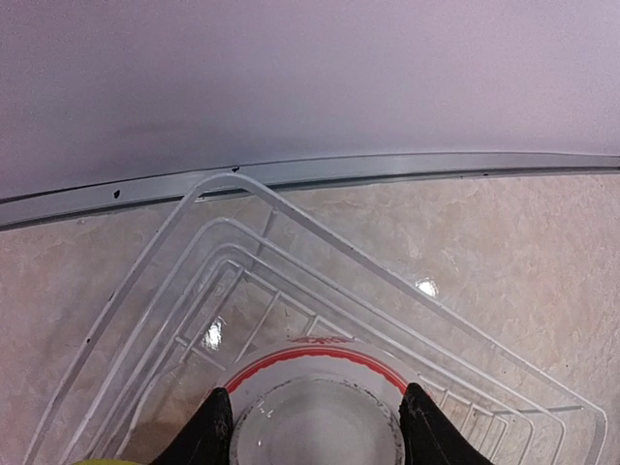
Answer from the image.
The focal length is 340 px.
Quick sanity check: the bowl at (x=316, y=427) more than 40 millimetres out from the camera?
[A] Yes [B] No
A

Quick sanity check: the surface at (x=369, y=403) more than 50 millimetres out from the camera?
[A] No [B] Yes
B

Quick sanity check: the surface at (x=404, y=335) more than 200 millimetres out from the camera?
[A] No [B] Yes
B

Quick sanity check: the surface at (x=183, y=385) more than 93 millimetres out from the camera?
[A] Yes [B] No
A

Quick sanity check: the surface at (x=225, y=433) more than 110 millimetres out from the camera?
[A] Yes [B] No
B

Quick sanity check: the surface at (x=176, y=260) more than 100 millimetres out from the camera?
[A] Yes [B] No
A

